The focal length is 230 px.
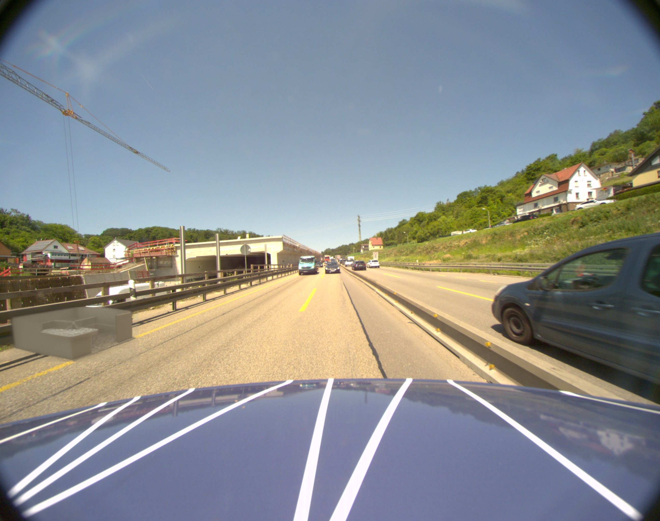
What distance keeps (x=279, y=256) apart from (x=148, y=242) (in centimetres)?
2397

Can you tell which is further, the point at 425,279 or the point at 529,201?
the point at 529,201

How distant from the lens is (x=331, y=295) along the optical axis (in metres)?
10.9

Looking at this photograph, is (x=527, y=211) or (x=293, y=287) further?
(x=527, y=211)

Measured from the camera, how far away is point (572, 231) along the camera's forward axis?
91.7 feet

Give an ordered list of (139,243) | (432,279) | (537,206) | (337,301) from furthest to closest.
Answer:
(537,206)
(139,243)
(432,279)
(337,301)

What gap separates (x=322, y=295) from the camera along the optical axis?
37.0ft

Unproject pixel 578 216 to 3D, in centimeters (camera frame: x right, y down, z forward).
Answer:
(3223, -612, 3026)

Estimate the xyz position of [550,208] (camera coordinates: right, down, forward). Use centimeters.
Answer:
(5324, -1332, 5620)

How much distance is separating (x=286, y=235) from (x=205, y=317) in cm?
3666

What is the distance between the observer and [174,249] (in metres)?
41.1

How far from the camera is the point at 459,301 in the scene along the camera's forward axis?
8.50 m

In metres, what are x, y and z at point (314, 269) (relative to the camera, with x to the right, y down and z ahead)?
(-1.98, 0.72, 27.02)

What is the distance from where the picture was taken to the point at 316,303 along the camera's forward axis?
923 cm

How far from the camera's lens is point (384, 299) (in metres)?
8.91

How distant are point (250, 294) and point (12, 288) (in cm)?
2836

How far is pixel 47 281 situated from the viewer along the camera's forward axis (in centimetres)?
2524

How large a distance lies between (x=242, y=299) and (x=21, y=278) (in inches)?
1231

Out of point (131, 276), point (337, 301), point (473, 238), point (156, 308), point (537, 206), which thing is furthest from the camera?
point (537, 206)

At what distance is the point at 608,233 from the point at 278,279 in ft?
107

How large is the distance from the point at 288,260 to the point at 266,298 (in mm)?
38898

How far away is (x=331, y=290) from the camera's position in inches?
512

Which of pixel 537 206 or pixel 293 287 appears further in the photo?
pixel 537 206
